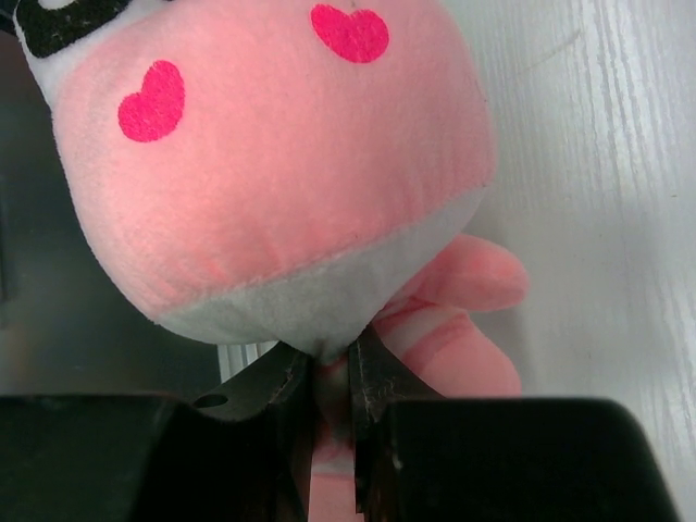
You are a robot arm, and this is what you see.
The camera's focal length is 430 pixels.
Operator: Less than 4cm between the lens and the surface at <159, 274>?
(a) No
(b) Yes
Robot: (a)
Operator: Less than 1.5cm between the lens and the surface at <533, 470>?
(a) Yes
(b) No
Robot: (b)
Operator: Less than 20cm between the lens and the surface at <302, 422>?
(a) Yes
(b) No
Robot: (a)
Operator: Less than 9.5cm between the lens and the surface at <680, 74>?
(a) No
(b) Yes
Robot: (a)
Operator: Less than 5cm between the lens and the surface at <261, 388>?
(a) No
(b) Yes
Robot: (a)
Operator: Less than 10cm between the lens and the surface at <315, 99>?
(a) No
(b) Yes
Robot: (b)
